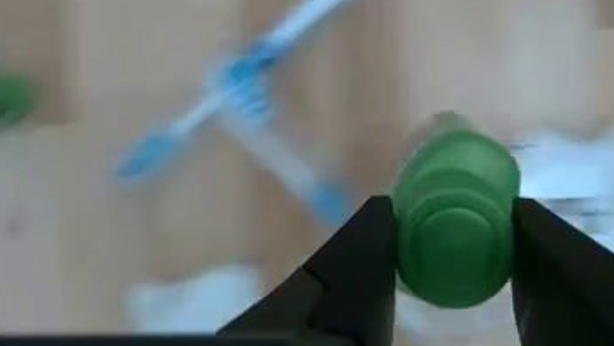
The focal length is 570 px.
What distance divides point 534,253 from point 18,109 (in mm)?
290

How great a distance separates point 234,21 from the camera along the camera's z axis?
29.4 cm

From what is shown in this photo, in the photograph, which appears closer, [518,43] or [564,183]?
[564,183]

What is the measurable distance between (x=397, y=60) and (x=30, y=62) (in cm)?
18.8

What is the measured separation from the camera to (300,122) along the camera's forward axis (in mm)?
290

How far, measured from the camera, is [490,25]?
0.272 meters

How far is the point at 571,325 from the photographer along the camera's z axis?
0.231 feet

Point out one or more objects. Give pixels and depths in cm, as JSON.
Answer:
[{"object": "small green bottle", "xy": [453, 223], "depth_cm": 9.1}]

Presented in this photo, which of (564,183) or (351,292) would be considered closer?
(351,292)

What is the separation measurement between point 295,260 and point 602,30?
0.193 m

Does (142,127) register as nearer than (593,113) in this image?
No

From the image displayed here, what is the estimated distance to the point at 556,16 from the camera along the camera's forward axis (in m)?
0.266

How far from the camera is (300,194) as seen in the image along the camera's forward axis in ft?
0.956

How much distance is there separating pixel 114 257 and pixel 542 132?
22.4cm

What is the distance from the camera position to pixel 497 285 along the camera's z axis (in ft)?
0.310

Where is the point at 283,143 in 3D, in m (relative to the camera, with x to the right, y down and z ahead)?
(-0.011, -0.015, 0.292)

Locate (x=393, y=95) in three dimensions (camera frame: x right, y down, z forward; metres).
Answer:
(0.044, -0.039, 0.282)

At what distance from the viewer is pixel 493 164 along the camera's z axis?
100 mm
